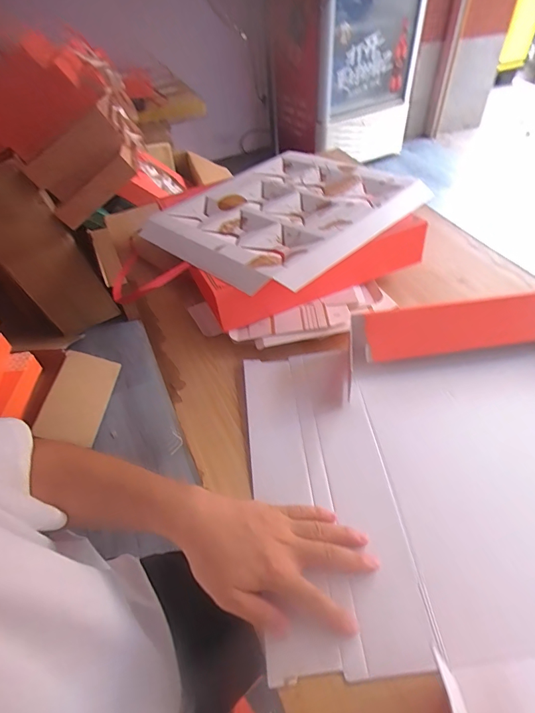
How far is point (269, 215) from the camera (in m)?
0.673
